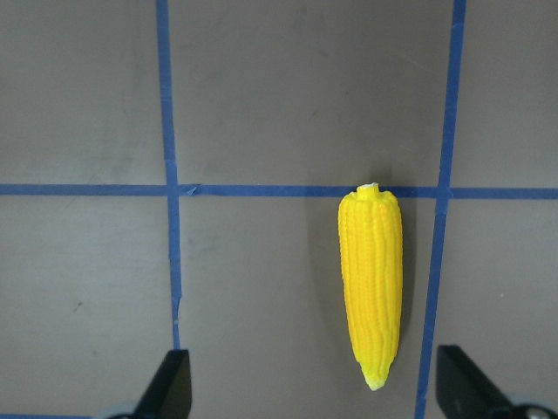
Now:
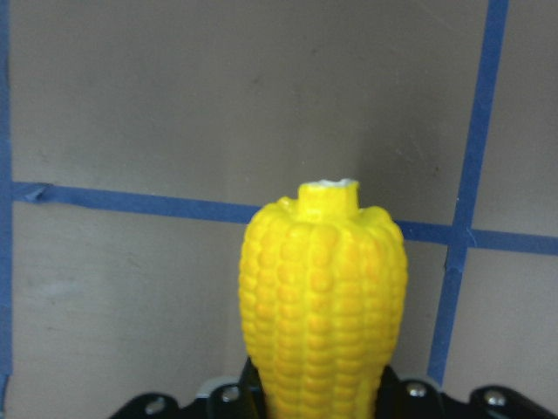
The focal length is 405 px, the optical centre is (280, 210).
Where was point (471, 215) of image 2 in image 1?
[449, 179]
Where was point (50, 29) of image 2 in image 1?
[194, 96]
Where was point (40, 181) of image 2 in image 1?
[194, 183]
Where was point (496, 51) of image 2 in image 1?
[456, 80]
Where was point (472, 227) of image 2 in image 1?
[450, 186]
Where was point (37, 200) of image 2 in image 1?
[192, 194]
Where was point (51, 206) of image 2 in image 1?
[200, 197]
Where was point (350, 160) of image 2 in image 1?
[373, 153]
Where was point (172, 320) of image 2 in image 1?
[274, 257]
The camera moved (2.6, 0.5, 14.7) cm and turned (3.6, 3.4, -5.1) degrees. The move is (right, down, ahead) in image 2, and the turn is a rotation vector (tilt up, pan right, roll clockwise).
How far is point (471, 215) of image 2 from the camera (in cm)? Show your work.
Same point in image 1: (449, 179)
Lens distortion: small
Without the rotation = (449, 179) rotated by (-3.6, -3.4, 5.1) degrees = (422, 219)
Shift in x = 422 - 471 = -49 px
Pixels from centre = 422 - 280 = 142 px
Depth = (focal length * move right - pixels from centre * move ahead) / shift = (405 * 2.6 - 142 * 14.7) / (-49) = (1053 - 2087.4) / (-49) = -1034.4 / (-49) = 21.1 cm
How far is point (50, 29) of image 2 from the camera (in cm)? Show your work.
Same point in image 1: (194, 96)
Lens distortion: small
Without the rotation = (194, 96) rotated by (-3.6, -3.4, 5.1) degrees = (180, 113)
Shift in x = 180 - 50 = 130 px
Pixels from centre = 180 - 280 = -100 px
Depth = (focal length * move right - pixels from centre * move ahead) / shift = (405 * 2.6 - (-100) * 14.7) / 130 = (1053 - (-1470)) / 130 = 2523 / 130 = 19.4 cm
